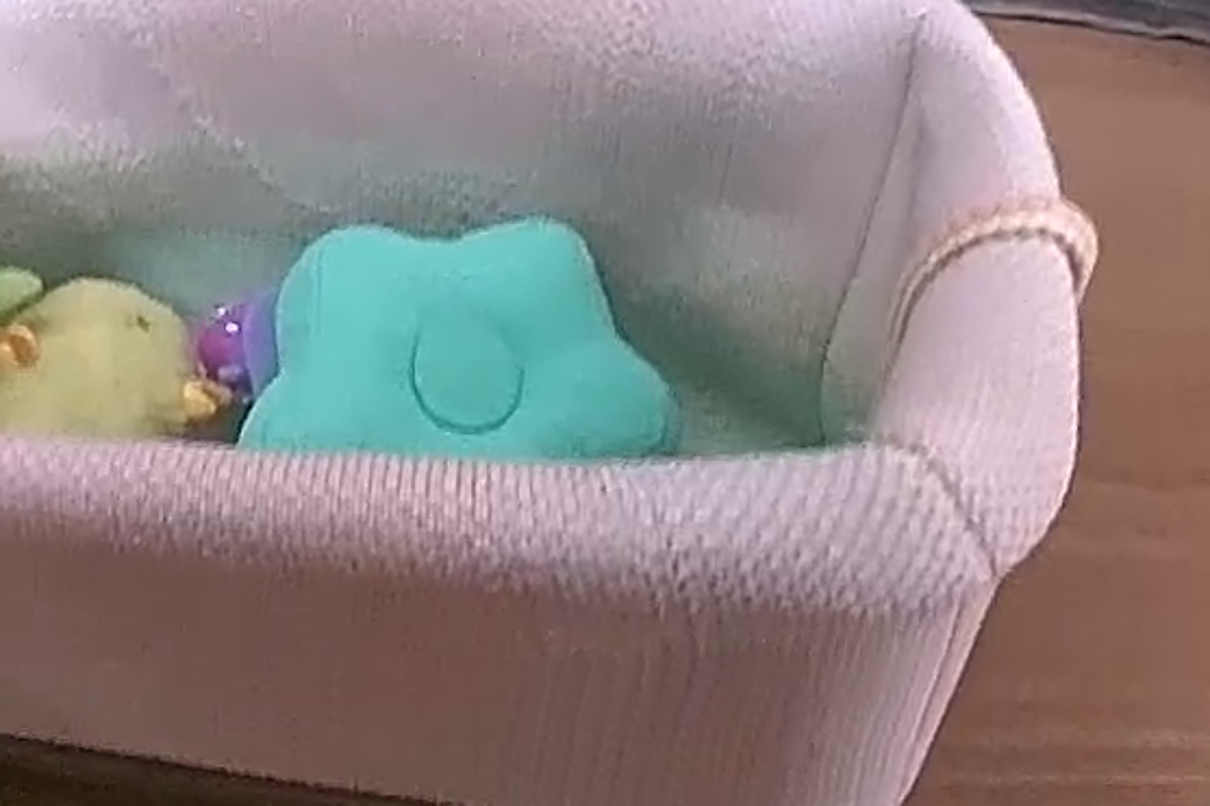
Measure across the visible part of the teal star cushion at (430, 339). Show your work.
True span ≈ 6.3 cm
Endpoints: (276, 339), (622, 339)
Apparent span = 622 − 276 = 346 px
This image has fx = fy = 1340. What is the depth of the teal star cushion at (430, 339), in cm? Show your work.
Depth = focal length × true span ÷ apparent span = 1340 × 6.3 ÷ 346 = 24.4 cm
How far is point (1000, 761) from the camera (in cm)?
24.0
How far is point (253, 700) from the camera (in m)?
0.186
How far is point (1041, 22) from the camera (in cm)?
45.6
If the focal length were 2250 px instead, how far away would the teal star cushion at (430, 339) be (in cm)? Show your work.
Depth = focal length × true span ÷ apparent span = 2250 × 6.3 ÷ 346 = 41.0 cm
